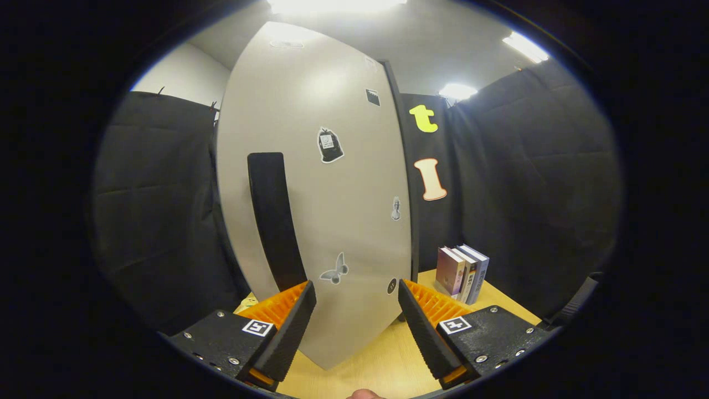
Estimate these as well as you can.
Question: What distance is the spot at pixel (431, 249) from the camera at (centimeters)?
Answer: 105.4 centimeters.

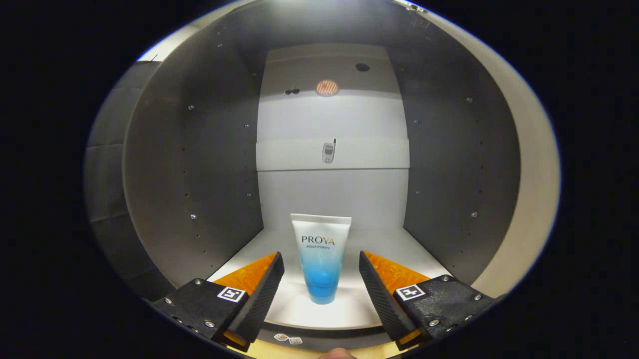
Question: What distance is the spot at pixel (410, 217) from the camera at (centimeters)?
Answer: 31.3 centimeters.

